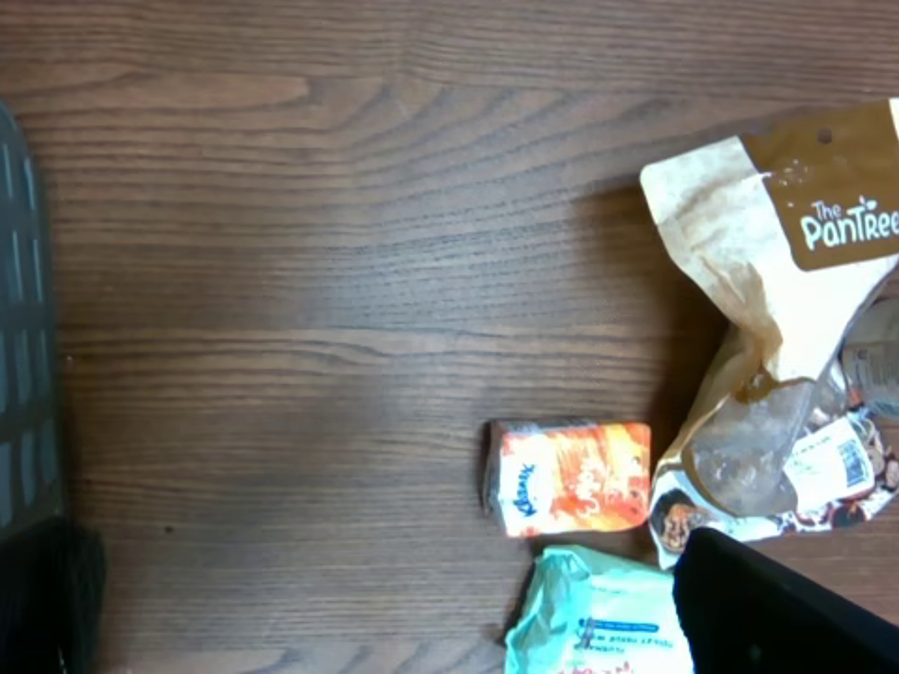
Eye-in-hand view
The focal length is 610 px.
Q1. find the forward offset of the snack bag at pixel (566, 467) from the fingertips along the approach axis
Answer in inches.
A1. approx. 6.4 in

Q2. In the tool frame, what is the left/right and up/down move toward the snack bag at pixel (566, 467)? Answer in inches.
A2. 3.4 in right; 4.3 in down

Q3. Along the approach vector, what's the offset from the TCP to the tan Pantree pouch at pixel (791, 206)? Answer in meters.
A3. approx. 0.176 m

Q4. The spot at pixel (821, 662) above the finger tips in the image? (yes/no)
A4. no

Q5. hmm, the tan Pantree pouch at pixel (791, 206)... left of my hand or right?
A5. right

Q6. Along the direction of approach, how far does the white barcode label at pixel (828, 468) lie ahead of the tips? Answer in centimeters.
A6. approx. 17.4 cm

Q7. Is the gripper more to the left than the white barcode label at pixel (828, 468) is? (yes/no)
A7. yes

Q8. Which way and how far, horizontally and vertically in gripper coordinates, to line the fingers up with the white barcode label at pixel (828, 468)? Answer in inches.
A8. 8.8 in right; 4.7 in down

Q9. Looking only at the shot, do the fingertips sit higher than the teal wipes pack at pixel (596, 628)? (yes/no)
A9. yes

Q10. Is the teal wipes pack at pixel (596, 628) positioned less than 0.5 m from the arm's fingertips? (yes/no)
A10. yes

